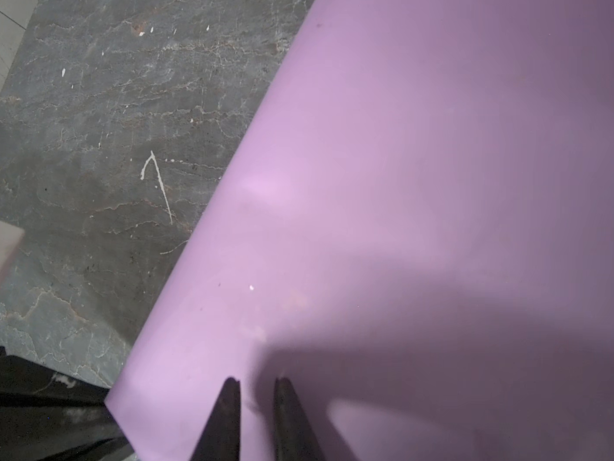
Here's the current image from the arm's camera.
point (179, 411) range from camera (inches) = 4.0
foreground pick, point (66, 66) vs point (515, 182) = point (515, 182)
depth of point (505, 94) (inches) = 3.6
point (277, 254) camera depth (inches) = 3.9
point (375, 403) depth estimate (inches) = 3.3
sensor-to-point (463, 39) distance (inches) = 3.8
